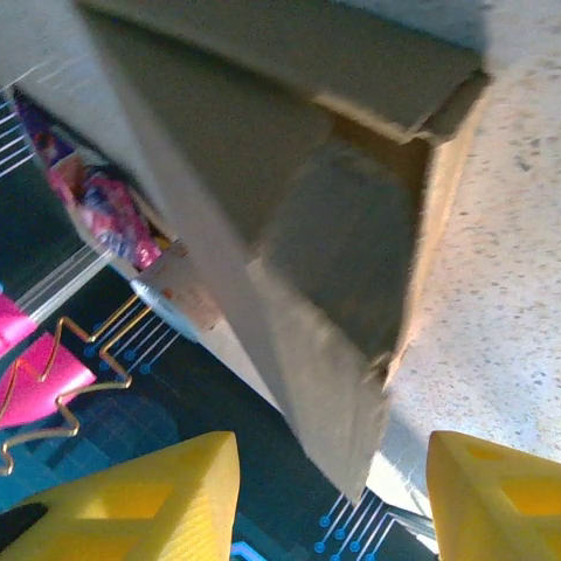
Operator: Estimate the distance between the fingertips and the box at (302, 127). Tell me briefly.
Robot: 8.8 centimeters, roughly.
